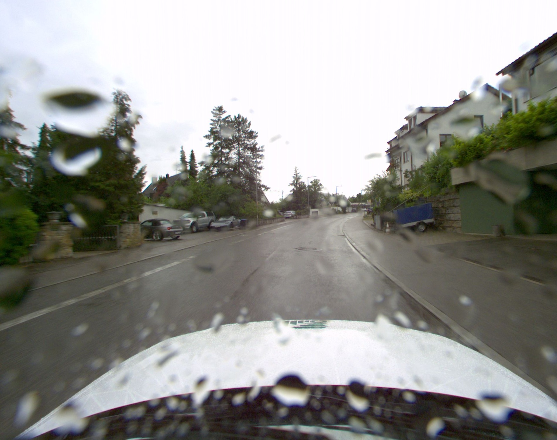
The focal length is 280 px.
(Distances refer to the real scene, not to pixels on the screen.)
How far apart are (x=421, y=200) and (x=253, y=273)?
16850 mm

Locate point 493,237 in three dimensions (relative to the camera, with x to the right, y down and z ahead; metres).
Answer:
(8.68, 0.70, 10.79)

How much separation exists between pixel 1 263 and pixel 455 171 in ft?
57.0

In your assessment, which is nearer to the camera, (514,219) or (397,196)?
(514,219)

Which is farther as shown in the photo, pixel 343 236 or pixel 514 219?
pixel 343 236

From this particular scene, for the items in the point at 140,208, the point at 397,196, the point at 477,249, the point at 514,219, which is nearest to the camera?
the point at 477,249

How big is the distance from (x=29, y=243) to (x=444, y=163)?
1979 cm

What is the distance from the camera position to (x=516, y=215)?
10733mm

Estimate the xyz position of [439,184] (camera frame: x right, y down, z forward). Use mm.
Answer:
(10827, -2317, 18107)

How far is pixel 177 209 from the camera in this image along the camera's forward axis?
99.2 feet

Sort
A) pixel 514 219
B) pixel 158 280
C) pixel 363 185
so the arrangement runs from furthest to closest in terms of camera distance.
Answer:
pixel 363 185
pixel 514 219
pixel 158 280

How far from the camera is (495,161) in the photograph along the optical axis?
11111 millimetres

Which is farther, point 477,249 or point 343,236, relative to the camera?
point 343,236

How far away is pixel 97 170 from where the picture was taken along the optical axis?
17.2 m

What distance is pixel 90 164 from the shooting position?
16173 mm

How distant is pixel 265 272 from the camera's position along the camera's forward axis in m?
7.58

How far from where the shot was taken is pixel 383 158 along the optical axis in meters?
42.2

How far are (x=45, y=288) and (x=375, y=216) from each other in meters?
20.5

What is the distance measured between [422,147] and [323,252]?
78.3ft

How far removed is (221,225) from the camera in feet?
81.2

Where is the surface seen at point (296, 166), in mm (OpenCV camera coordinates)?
(4003, -11106, 59455)

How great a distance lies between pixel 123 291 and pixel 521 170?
13161 mm

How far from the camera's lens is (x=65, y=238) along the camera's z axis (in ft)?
36.4
